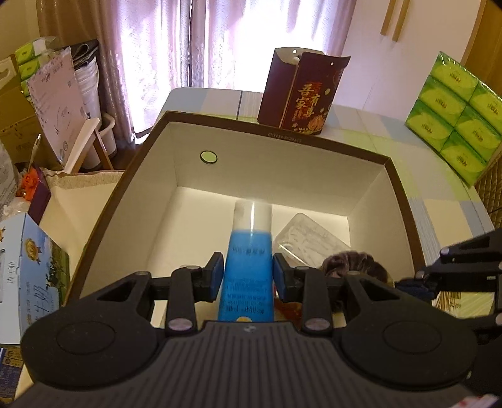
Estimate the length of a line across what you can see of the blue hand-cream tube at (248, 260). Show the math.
Physical span: about 2.8 cm
Endpoints: (226, 260), (272, 261)
Span in pixels = sqrt((272 - 226)^2 + (261 - 260)^2) = 46 px
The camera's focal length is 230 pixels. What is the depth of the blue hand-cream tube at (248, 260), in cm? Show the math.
Depth = focal length * physical span / span in pixels = 230 * 2.8 / 46 = 14.0 cm
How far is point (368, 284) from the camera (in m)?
0.09
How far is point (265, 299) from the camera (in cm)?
12.6
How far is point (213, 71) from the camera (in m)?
1.20
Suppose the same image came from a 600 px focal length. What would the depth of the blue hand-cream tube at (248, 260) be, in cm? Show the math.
Depth = focal length * physical span / span in pixels = 600 * 2.8 / 46 = 36.5 cm
